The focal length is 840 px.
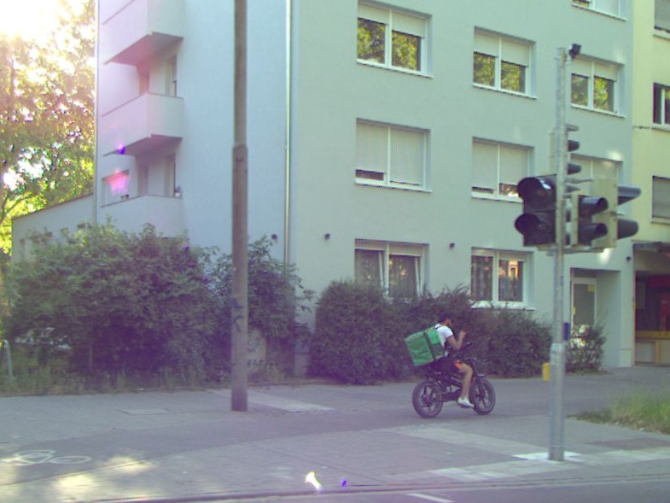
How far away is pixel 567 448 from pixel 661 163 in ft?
66.6

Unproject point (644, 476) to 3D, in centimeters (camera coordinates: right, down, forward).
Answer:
(297, 211, 850)

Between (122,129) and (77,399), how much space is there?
514 inches

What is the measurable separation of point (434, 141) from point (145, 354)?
952cm

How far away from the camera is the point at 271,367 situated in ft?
57.3

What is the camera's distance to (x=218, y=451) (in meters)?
9.03

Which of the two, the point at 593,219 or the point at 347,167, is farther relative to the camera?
the point at 347,167

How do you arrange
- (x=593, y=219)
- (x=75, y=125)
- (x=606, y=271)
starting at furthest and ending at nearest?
(x=75, y=125) > (x=606, y=271) > (x=593, y=219)

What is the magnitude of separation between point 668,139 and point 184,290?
18400 mm

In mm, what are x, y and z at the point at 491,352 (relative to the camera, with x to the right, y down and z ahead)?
(3748, 2384, 21107)

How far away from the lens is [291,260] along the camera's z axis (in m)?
19.5

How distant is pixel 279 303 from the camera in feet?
62.4

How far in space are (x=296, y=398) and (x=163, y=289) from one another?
384cm

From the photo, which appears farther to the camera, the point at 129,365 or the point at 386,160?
the point at 386,160

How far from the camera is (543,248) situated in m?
10.3

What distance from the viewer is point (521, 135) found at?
24.2 metres

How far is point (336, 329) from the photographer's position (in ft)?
59.1

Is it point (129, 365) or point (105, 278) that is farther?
point (129, 365)

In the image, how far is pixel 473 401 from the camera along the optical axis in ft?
44.3

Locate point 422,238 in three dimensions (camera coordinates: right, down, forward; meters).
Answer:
(2.15, -0.30, 22.07)

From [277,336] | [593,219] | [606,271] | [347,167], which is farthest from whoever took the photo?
[606,271]

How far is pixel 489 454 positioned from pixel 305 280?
34.7ft

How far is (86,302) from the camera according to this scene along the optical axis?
15579 millimetres
